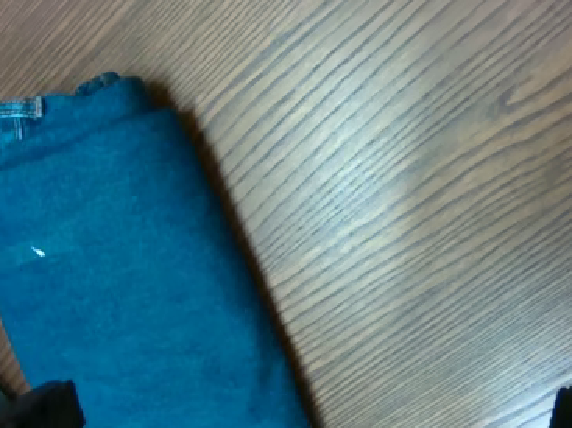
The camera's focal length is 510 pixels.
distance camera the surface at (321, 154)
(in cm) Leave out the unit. 33.4
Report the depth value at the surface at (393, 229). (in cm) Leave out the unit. 32.8
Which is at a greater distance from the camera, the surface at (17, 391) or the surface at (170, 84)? surface at (17, 391)
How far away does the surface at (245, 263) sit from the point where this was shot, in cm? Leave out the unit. 34.3
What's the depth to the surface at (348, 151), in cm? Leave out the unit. 32.8
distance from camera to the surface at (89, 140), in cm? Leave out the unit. 30.3
